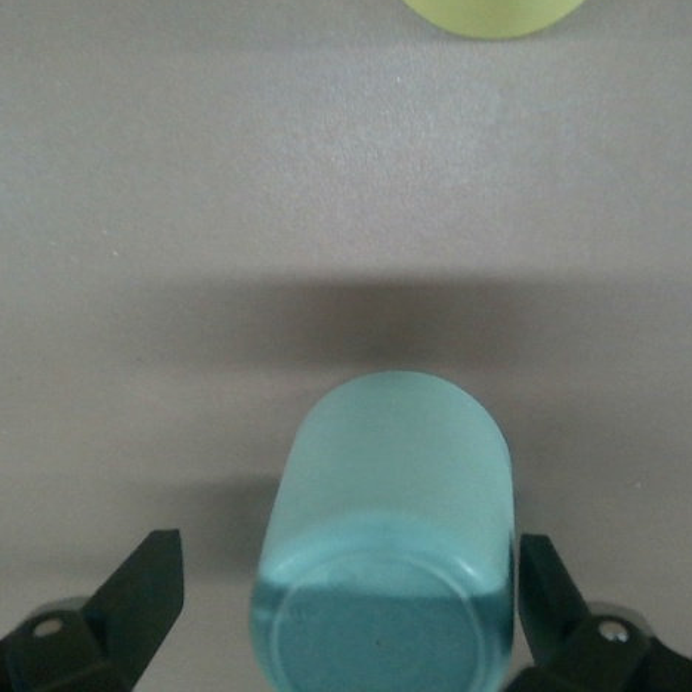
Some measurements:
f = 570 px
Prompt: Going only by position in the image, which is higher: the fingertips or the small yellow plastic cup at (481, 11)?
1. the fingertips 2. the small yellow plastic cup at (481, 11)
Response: 2

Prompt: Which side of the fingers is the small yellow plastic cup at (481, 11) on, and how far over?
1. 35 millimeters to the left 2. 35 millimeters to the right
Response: 2

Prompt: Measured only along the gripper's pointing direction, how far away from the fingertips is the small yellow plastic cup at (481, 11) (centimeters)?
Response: 0.8 centimeters

